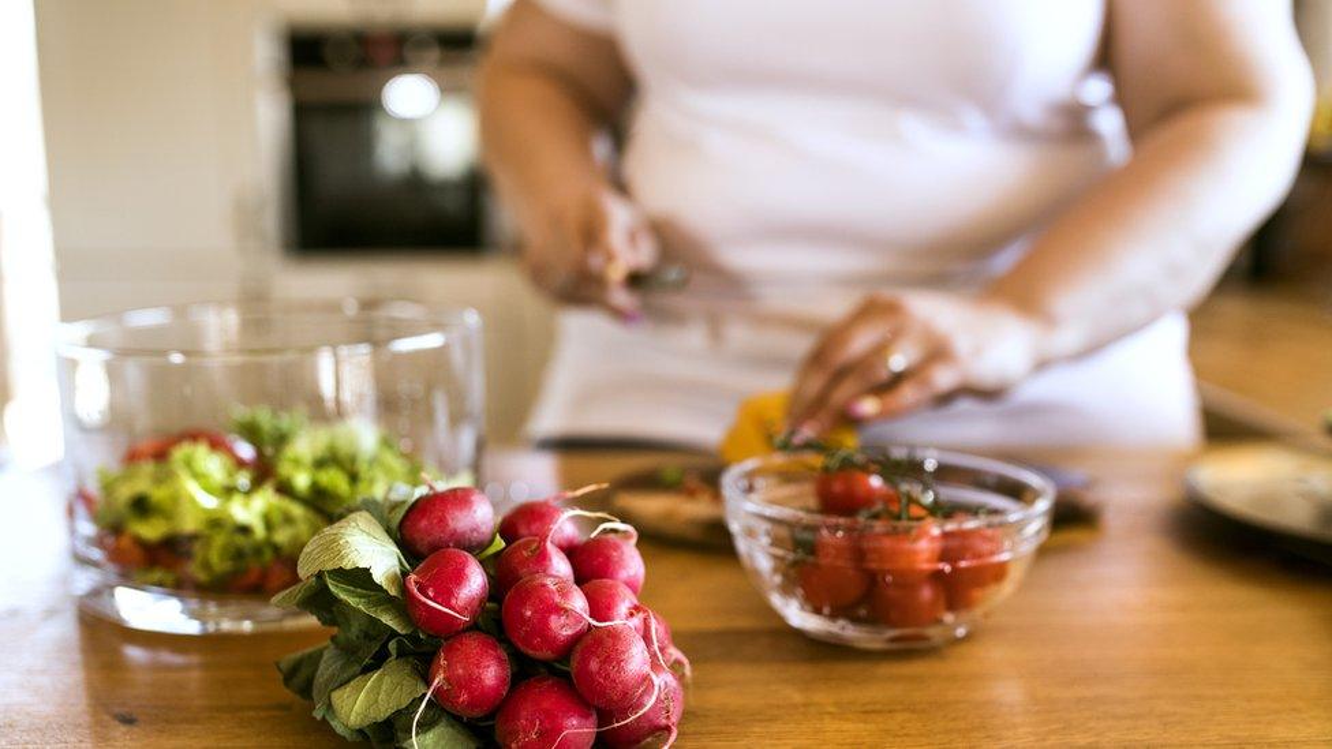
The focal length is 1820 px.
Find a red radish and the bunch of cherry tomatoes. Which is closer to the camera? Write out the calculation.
Red radish: pixel (448, 521), depth: about 65.3 cm
Bunch of cherry tomatoes: pixel (894, 553), depth: about 72.7 cm
Compare the depths: 65.3 < 72.7
Closer to the camera: red radish
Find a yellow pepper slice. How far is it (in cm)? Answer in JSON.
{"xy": [769, 429], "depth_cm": 91.9}
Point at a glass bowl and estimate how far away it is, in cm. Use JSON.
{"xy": [250, 442], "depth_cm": 80.7}
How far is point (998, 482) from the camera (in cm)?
85.0
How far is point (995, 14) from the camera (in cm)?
104.0
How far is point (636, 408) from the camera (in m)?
1.198
